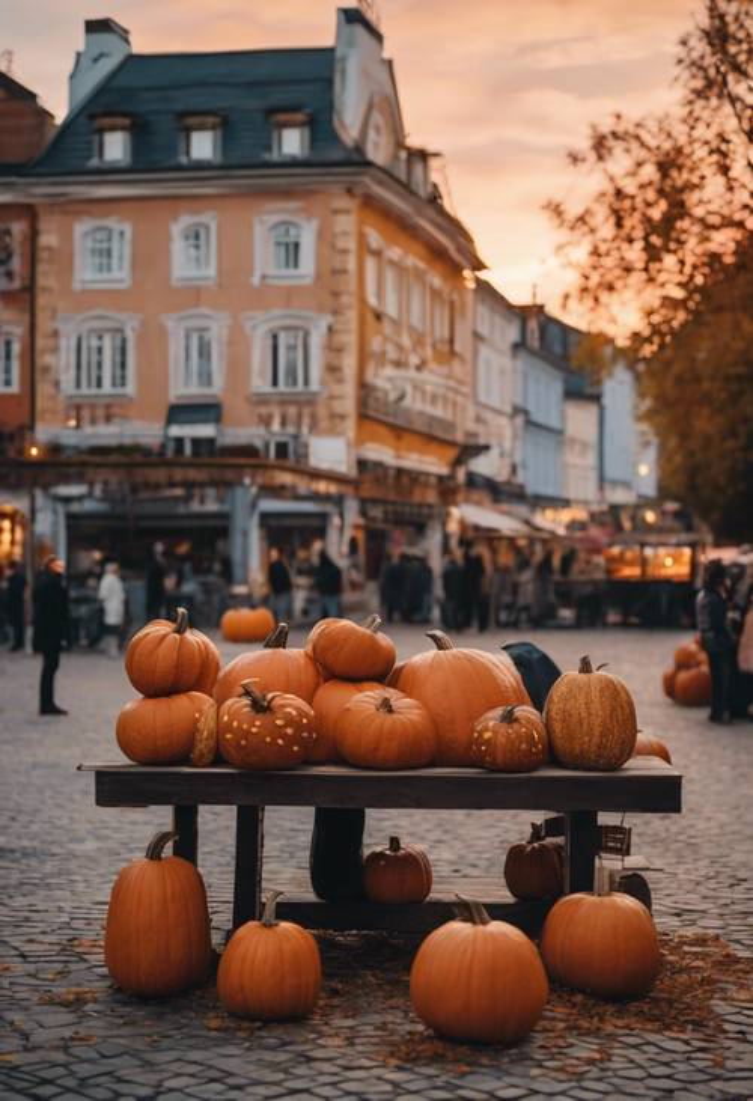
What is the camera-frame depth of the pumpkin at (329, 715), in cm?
747.7
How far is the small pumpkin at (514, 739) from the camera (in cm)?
712.1
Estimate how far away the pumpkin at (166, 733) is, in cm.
728.1
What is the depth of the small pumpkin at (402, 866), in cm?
769.5
